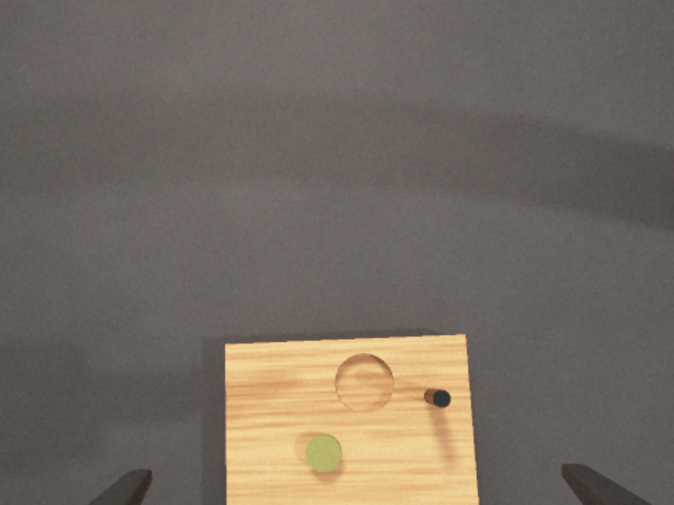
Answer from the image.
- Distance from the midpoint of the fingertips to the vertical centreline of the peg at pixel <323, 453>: 0.019 m
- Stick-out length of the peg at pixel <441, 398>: 0.035 m
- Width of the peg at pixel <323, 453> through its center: 0.016 m
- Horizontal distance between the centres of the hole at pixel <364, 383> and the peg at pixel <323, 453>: 0.037 m
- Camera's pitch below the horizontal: 76 deg
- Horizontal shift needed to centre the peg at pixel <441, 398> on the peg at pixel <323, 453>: 0.057 m
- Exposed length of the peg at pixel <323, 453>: 0.008 m
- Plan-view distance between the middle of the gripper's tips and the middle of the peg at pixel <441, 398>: 0.038 m
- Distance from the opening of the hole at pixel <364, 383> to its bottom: 0.006 m
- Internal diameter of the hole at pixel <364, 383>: 0.028 m
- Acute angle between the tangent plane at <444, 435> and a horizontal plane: 0 deg
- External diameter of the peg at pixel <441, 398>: 0.007 m
